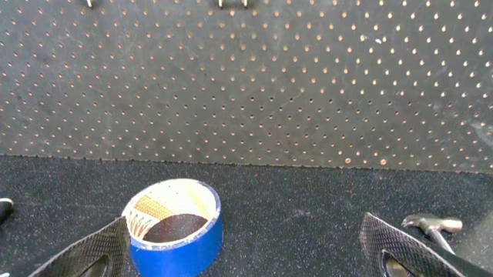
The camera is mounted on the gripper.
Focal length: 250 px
Tell me whether the tape roll at x=173, y=228 is left or right of the end effector. left
What is the depth gap between the gripper fingertips and the tape roll at x=173, y=228, along the approach direction only? 102 millimeters
